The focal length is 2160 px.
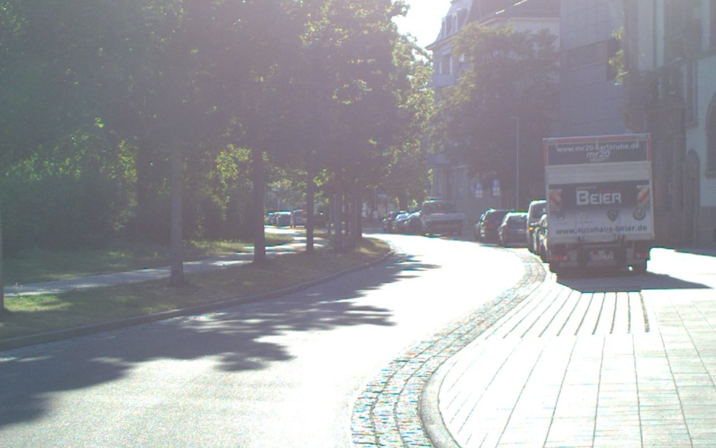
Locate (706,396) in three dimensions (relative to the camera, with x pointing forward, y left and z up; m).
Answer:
(16.04, -2.59, -1.27)

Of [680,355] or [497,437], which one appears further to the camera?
[680,355]

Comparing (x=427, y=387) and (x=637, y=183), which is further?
(x=637, y=183)

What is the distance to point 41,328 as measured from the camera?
79.9 ft

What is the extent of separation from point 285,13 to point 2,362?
17.0 m

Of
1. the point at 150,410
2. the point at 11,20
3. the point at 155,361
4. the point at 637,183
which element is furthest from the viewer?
the point at 637,183

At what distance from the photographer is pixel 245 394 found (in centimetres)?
1680

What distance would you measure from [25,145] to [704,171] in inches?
2116

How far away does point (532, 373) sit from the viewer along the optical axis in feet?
61.2

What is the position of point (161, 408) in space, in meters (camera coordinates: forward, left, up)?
(15.50, 1.42, -1.32)

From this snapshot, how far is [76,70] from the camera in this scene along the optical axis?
26.6 meters

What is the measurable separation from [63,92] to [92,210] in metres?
32.2

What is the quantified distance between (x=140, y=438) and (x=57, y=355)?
25.2 feet

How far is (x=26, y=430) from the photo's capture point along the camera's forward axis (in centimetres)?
1416

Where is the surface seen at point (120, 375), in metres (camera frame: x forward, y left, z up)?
(18.23, 2.01, -1.28)

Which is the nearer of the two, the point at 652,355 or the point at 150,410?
the point at 150,410

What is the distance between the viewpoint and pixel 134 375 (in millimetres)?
18297

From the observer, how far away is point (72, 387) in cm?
1709

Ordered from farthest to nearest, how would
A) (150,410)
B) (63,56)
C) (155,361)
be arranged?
(63,56) > (155,361) > (150,410)

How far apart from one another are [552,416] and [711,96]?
63328 mm

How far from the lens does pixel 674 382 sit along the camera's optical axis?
17186 mm

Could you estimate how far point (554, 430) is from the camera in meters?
14.2

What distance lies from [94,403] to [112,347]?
6338 mm
